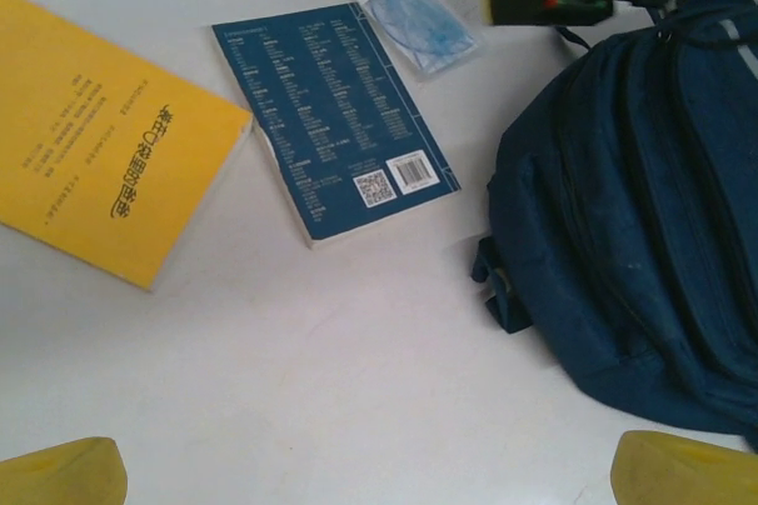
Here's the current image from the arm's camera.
**Question:** If someone wants the gripper to touch the yellow book at column 84, row 141, which way, right or left, should they move it in the camera's view?
**Answer:** Left.

**Question:** If a robot misplaced the yellow book at column 84, row 141 onto the dark blue book at column 334, row 120's location, which direction in the image fixes it, right or left?
**Answer:** Left.

